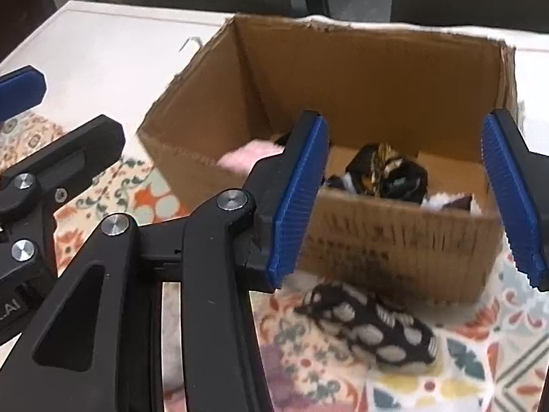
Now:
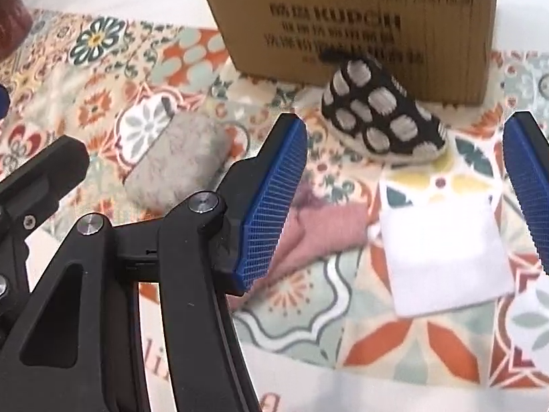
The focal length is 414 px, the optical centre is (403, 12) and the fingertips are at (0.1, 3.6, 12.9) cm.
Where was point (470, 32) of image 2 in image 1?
[468, 269]
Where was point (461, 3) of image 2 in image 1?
[459, 253]
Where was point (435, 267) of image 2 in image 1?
out of view
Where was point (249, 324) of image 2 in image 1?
out of view
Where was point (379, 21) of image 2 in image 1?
[364, 252]
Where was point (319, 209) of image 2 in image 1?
[303, 409]
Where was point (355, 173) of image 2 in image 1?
[340, 372]
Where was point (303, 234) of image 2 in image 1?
out of view
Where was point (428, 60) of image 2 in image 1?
[420, 280]
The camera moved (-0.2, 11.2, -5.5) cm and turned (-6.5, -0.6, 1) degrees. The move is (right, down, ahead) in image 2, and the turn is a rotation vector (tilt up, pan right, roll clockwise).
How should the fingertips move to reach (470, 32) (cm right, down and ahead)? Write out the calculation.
Match in image 1: (468, 269)
Lens distortion: too large to triangulate
Estimated depth ≈ 27.5 cm
Right of the camera = (x - centre x) × depth / focal length = (470 - 403) × 27.5 / 414 = 4.5 cm
Down from the camera = (y - centre y) × depth / focal length = (32 - 12) × 27.5 / 414 = 1.3 cm
From the fingertips = (right, down, depth) - fingertips = (4.5, 1.3, 27.5) - (0.1, 3.6, 12.9) = (4.4, -2.3, 14.6) cm
Between the fingers? no
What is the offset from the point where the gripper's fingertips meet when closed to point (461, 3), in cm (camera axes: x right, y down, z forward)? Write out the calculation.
Match in image 1: (459, 253)
Lens distortion: too large to triangulate
Estimated depth ≈ 26.1 cm
Right of the camera = (x - centre x) × depth / focal length = (461 - 403) × 26.1 / 414 = 3.7 cm
Down from the camera = (y - centre y) × depth / focal length = (3 - 12) × 26.1 / 414 = -0.6 cm
From the fingertips = (right, down, depth) - fingertips = (3.7, -0.6, 26.1) - (0.1, 3.6, 12.9) = (3.6, -4.2, 13.2) cm
Between the fingers? no
